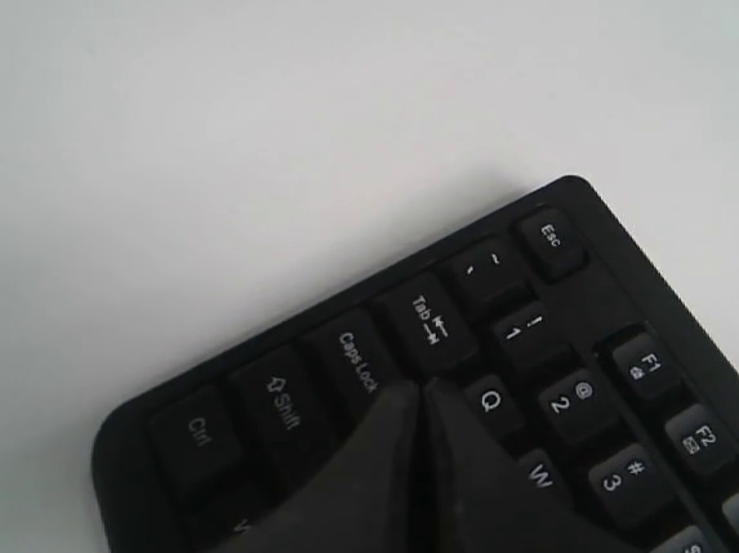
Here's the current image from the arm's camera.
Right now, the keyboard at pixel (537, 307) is 5.1 cm from the gripper tips.
